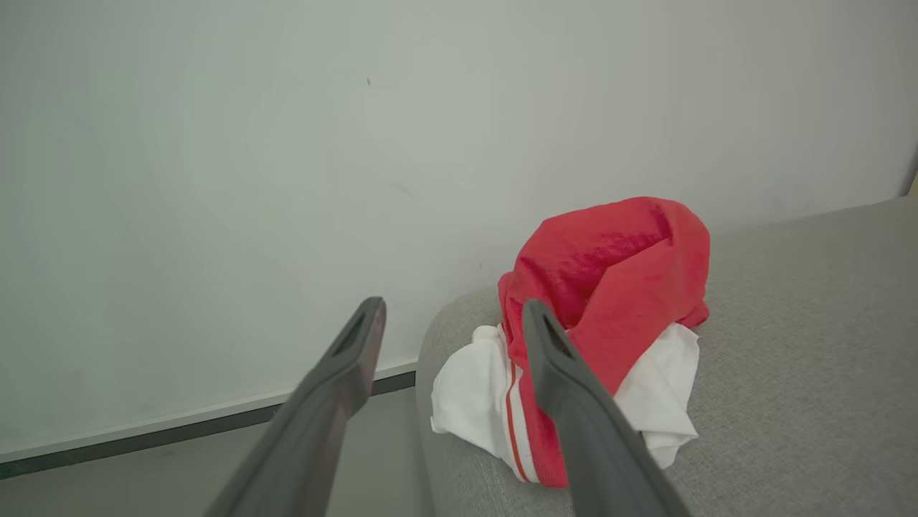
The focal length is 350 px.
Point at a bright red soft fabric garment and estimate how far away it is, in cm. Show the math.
Location: (613, 257)
Edge pixels: (516, 262), (634, 362)
Span in the image = sqrt((634 - 516)^2 + (362 - 262)^2) = 155 px
Physical span ≈ 11.3 cm
Depth = focal length * physical span / span in the image = 350 * 11.3 / 155 = 25.5 cm
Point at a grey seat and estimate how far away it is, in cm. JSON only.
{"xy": [805, 401], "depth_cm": 23.6}
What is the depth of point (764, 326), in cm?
30.8
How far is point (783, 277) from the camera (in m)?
0.369
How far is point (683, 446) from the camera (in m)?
0.222
